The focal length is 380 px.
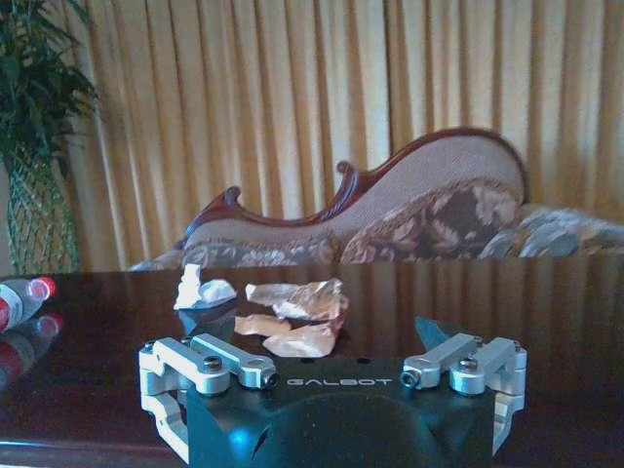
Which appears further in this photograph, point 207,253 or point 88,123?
point 88,123

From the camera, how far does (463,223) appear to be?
4.831ft

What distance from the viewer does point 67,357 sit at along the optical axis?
0.415 metres

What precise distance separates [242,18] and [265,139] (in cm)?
71.4

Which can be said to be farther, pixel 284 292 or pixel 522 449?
pixel 284 292

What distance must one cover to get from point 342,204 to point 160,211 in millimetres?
1372

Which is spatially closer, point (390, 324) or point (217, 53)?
point (390, 324)

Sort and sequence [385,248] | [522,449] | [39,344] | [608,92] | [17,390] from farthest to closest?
[608,92], [385,248], [39,344], [17,390], [522,449]

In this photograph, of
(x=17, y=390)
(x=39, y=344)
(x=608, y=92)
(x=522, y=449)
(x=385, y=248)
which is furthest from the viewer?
(x=608, y=92)

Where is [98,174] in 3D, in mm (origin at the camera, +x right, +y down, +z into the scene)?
(-1412, -421, 2561)

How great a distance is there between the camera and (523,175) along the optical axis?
1667mm

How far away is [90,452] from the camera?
0.276 metres

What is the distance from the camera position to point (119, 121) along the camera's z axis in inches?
97.34

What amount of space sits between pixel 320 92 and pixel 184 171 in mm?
999

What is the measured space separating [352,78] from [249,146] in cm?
73.9

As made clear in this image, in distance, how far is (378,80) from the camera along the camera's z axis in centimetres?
215.5

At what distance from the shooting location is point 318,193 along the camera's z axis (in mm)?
2376

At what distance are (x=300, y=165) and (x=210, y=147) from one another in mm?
593

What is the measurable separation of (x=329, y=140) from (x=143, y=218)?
1340mm

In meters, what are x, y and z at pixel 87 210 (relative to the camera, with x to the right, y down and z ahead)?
(-1.524, -0.181, 2.617)

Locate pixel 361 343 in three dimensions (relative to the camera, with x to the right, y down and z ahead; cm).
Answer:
(5.4, 10.8, 38.4)

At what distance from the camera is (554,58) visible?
2.058m

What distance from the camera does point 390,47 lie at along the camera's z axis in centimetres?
215.0
